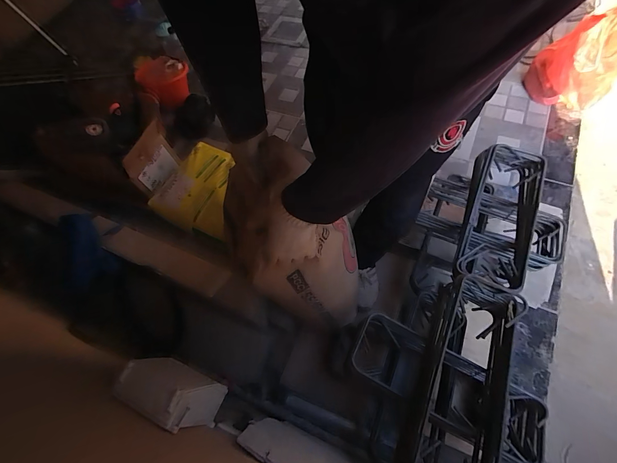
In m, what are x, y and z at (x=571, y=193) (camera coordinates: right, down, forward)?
(0.986, -0.141, 1.149)

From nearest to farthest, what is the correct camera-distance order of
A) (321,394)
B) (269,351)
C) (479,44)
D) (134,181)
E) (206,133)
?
(479,44) → (321,394) → (269,351) → (134,181) → (206,133)

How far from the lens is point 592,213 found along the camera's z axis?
3.626 ft

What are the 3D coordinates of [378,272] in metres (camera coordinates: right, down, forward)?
(0.233, 0.137, 1.027)

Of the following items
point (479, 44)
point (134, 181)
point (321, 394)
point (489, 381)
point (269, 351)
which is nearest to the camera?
point (479, 44)

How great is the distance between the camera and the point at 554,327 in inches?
37.50

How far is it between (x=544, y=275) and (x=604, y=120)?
46.09 inches

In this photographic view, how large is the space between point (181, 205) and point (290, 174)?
0.687 metres

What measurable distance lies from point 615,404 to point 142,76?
2.197 m

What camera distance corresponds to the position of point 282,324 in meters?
0.949

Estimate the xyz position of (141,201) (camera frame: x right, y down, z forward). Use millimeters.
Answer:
(-629, -113, 1153)

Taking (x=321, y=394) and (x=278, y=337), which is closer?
(x=321, y=394)

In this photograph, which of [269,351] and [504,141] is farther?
[504,141]

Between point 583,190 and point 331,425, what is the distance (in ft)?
4.031

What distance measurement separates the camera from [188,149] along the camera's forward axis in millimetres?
1464

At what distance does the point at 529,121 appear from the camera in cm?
131.8

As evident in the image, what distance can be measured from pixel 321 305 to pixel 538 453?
0.531m

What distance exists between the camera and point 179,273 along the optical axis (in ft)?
3.041

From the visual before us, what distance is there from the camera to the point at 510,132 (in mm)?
1311

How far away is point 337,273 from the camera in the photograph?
667 millimetres

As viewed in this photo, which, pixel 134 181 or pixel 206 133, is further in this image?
pixel 206 133

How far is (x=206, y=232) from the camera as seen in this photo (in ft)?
3.674

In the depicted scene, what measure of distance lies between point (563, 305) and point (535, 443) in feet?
1.717
